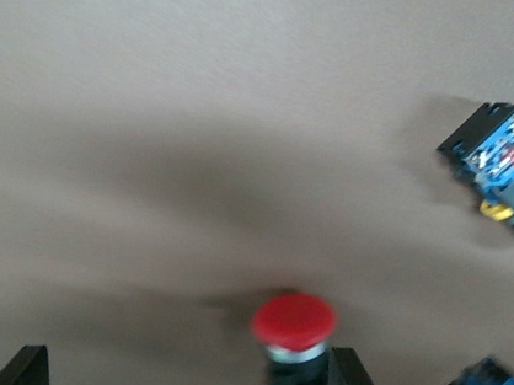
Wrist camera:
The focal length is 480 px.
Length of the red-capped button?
39 mm
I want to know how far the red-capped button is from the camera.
221 mm
